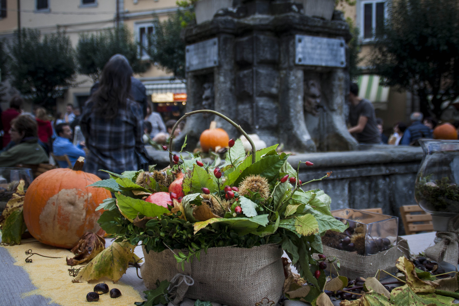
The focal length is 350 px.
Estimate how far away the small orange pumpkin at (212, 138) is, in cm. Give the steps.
Endpoints: (223, 129), (202, 150)
Real size ≈ 28.9 cm
Size in the image = √((223 − 202)² + (150 − 129)²) = 30 px
Depth = focal length × real size / size in the image = 350 × 28.9 / 30 = 337.2 cm
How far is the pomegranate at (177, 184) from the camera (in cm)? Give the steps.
Endpoints: (177, 173), (178, 198)
Real size ≈ 8.7 cm
Size in the image = √((178 − 177)² + (198 − 173)²) = 25 px
Depth = focal length × real size / size in the image = 350 × 8.7 / 25 = 121.8 cm
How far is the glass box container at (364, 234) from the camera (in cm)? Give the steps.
Endpoints: (327, 230), (395, 244)
Real size ≈ 26.2 cm
Size in the image = √((395 − 327)² + (244 − 230)²) = 69 px
Depth = focal length × real size / size in the image = 350 × 26.2 / 69 = 132.9 cm
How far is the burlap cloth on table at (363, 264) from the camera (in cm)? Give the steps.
Endpoints: (323, 254), (404, 254)
Real size ≈ 30.4 cm
Size in the image = 404 − 323 = 81 px
Depth = focal length × real size / size in the image = 350 × 30.4 / 81 = 131.4 cm
